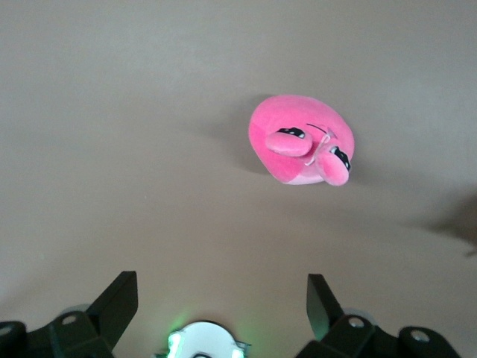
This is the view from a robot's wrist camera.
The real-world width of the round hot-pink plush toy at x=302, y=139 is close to 177 mm.
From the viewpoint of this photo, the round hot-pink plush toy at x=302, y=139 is 382 mm away.
